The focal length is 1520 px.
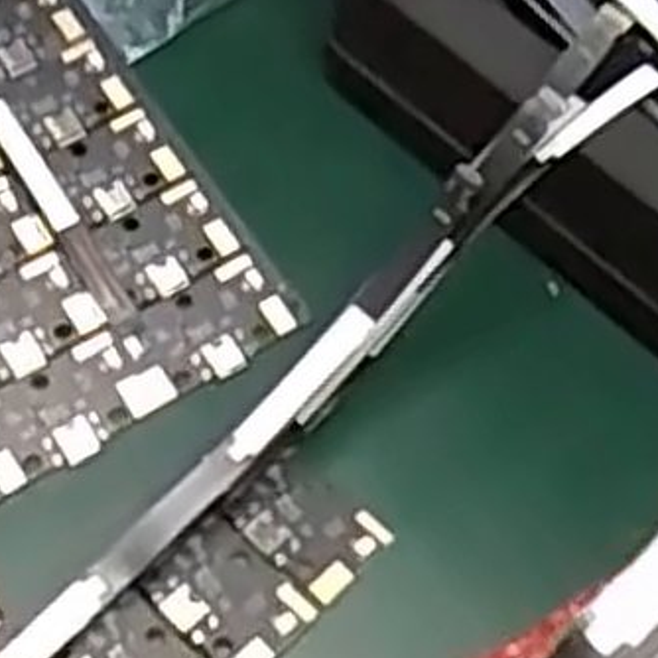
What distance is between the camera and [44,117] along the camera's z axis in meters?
0.342

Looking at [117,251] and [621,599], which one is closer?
[621,599]

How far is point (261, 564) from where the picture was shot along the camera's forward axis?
11.82 inches

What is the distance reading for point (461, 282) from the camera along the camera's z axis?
0.332 metres

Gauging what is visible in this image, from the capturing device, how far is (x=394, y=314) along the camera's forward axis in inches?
11.87

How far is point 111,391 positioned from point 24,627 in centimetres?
5.6

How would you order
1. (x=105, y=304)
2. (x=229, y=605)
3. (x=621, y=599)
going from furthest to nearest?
1. (x=105, y=304)
2. (x=229, y=605)
3. (x=621, y=599)

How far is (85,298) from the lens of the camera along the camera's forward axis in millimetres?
326

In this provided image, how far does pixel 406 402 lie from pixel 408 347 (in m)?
0.012

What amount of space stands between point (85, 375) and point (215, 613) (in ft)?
0.192

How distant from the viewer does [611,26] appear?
0.306m

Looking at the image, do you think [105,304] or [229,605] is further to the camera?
[105,304]

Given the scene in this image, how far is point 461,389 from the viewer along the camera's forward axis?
325 millimetres

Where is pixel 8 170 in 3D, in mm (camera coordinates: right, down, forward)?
(-72, -35, 336)

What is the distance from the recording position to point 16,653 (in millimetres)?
280

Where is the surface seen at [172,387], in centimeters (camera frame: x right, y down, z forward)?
(-3.3, 1.2, 32.1)

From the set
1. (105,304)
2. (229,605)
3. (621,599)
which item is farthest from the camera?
(105,304)

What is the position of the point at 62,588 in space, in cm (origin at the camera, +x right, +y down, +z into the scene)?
(-5.0, 4.8, 28.7)

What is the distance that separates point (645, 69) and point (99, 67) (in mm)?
124

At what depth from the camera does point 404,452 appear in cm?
31.8
